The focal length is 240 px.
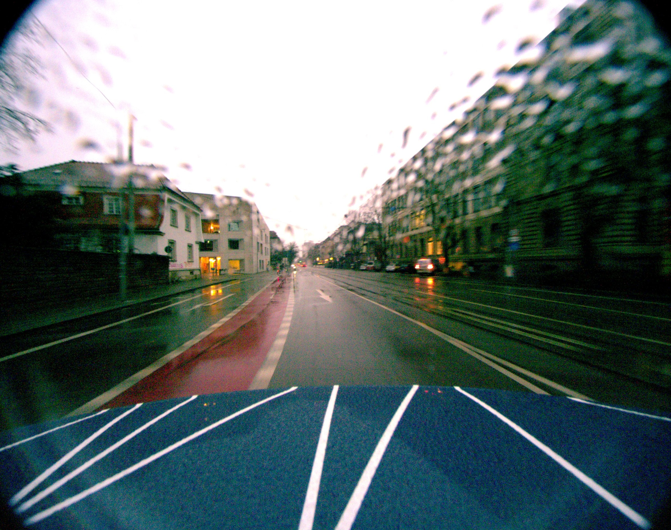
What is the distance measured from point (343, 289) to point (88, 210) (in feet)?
69.3

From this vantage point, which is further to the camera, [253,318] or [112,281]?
[112,281]

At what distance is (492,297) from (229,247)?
40988mm

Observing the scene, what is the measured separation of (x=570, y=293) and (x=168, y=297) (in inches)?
865

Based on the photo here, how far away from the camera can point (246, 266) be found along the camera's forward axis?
42.3 metres

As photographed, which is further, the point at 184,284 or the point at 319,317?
the point at 184,284

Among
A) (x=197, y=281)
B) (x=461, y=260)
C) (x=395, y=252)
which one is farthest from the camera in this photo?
(x=395, y=252)

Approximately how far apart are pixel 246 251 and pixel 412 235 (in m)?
29.9

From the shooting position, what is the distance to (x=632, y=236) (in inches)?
615

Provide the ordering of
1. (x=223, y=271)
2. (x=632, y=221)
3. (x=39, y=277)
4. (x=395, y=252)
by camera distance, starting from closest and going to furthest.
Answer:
(x=39, y=277) → (x=632, y=221) → (x=223, y=271) → (x=395, y=252)

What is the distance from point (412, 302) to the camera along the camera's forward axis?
9164mm

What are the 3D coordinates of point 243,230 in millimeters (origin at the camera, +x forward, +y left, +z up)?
(42217, 16614, 6707)

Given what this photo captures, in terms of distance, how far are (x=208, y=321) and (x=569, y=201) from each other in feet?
82.1

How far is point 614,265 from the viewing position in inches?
604

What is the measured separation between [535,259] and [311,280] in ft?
66.0

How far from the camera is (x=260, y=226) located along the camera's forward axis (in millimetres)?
51030

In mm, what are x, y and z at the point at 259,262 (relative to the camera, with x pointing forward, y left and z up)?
(45488, 14987, 917)

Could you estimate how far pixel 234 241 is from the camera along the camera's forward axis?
4589 cm

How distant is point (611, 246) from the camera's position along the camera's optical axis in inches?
615

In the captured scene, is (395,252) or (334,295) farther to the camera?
(395,252)

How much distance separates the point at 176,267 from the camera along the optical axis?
22265 mm

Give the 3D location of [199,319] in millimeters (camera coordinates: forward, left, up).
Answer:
(7823, 4569, -1722)

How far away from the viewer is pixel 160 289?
1654 centimetres
